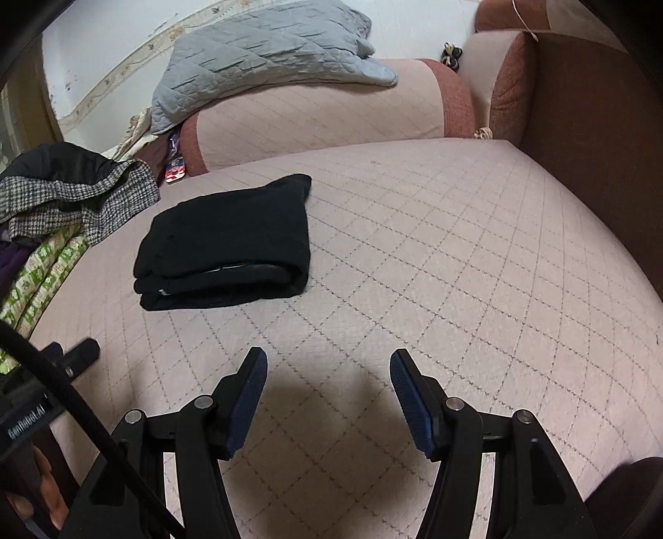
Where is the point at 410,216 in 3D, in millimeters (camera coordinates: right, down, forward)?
(93, -77, 268)

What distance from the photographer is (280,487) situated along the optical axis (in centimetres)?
11.4

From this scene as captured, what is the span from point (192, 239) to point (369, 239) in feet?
0.575

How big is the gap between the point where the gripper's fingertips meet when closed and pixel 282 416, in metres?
0.059

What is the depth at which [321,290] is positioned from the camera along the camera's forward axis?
219 mm

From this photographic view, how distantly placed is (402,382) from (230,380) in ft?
0.223

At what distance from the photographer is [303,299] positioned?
21.6 centimetres

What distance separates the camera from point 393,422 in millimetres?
133

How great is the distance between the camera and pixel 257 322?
206 millimetres

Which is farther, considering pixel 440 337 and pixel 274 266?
pixel 274 266

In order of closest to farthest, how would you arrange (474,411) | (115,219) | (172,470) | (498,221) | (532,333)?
(474,411) → (172,470) → (532,333) → (498,221) → (115,219)

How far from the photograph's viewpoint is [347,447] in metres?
0.128

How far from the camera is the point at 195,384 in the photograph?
0.169 m

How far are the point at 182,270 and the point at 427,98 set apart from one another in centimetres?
59.6

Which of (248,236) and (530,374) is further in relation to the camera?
(248,236)

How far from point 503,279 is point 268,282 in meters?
0.205

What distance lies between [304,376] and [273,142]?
55.7 centimetres

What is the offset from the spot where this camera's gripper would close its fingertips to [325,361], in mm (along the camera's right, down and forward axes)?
(-3, 16, 42)

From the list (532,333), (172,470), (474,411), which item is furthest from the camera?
(532,333)

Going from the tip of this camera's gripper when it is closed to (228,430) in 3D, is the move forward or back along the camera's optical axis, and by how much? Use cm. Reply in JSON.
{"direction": "back", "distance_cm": 6.5}

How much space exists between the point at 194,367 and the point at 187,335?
3.9 cm

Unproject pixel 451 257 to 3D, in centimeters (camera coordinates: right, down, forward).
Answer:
(11.5, -2.6, 21.6)

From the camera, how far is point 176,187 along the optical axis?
1.743 feet

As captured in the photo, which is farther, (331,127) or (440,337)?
(331,127)

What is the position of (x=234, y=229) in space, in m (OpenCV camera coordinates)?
(-0.085, -0.052, 0.218)

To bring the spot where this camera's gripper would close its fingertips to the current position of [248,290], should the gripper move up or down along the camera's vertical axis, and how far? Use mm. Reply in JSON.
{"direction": "up", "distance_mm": 32}

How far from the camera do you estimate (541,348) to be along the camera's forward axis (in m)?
0.134
